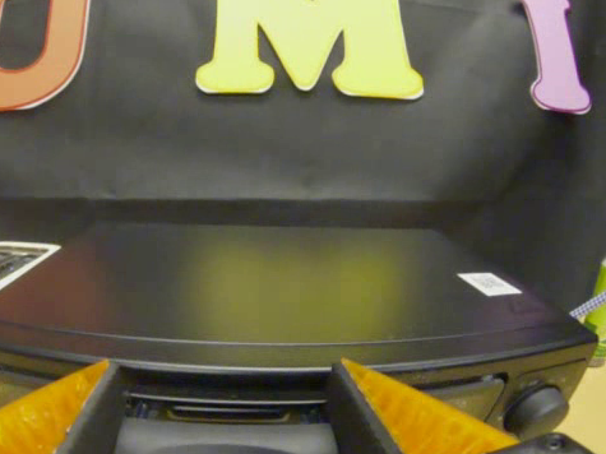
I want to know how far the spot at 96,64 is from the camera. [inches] 20.8 inches.
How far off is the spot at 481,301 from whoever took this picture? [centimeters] 21.2 centimeters.
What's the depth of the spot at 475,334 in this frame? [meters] 0.175 meters.
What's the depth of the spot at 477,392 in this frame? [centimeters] 16.0 centimeters.
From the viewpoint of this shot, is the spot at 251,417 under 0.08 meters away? No.
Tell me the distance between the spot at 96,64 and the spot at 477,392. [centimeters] 64.3 centimeters.
